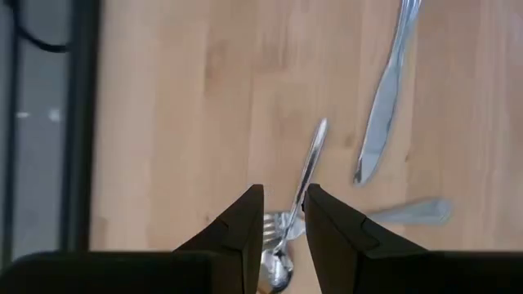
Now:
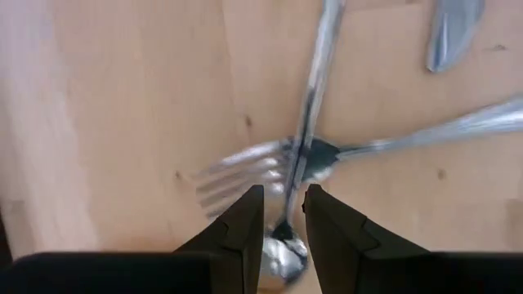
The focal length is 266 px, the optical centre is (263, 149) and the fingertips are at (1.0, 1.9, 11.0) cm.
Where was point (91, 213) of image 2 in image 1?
[148, 232]
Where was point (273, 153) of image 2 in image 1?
[269, 220]
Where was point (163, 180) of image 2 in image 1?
[197, 217]
